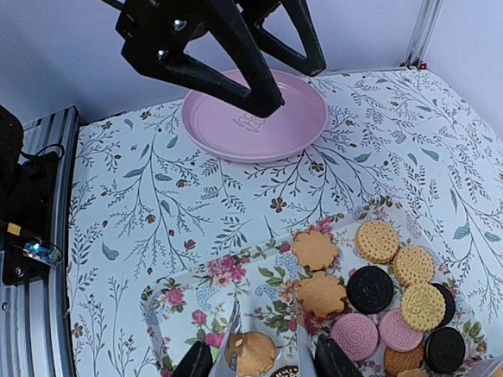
### From the tan flower-shaped cookie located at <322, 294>, is the gripper toward the right or left edge of the image?
left

### Which way should the gripper move sideways to line up with the floral tray located at <187, 307>, left or right?
left

### Does pushing the gripper 9 inches ahead make its fingertips overshoot the tan flower-shaped cookie? Write 1 for yes and 0 for no.
1

